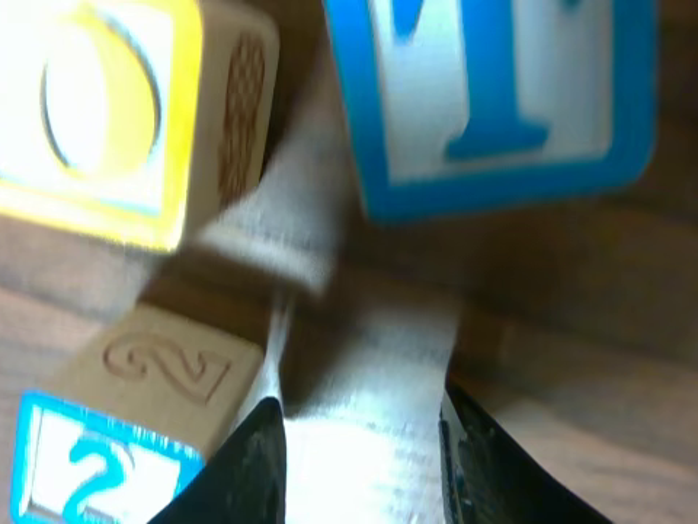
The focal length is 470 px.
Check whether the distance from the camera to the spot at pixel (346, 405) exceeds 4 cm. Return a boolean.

true

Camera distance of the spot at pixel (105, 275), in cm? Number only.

10

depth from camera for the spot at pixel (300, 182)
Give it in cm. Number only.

8

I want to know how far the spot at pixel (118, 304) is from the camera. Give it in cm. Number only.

10

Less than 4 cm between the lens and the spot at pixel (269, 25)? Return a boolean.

false

